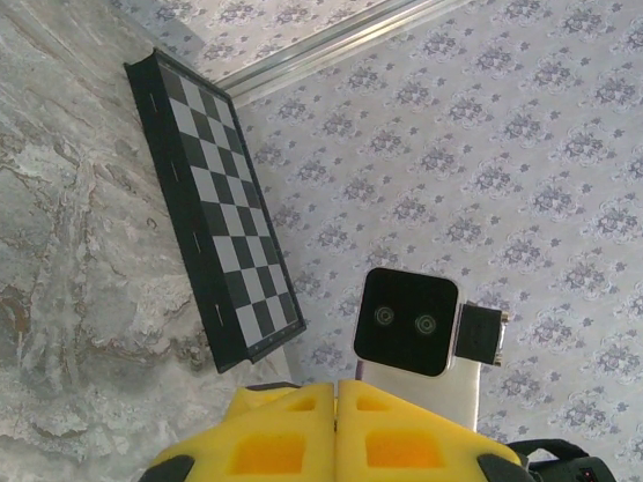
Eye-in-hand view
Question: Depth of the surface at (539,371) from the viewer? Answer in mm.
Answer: Depth: 617 mm.

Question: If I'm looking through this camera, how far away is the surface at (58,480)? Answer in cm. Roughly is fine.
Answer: Depth: 28 cm.

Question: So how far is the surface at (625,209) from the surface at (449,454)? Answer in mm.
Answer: roughly 670 mm

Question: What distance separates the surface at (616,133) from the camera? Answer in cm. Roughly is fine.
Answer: About 61 cm.

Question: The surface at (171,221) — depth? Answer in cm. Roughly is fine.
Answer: That's 49 cm.

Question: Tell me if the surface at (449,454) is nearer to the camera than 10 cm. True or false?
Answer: true

